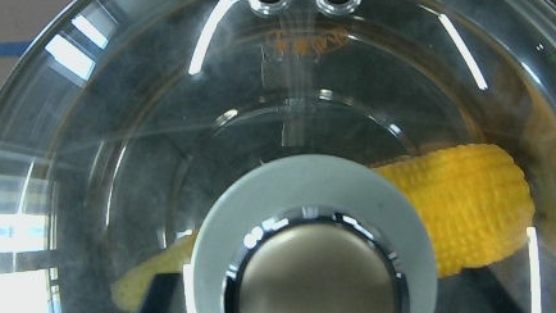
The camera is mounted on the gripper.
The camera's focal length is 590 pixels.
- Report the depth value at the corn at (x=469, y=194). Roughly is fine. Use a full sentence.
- Along the camera's viewing axis, the corn at (x=469, y=194) is 9 inches out.
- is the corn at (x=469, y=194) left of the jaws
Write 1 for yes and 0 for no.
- 0
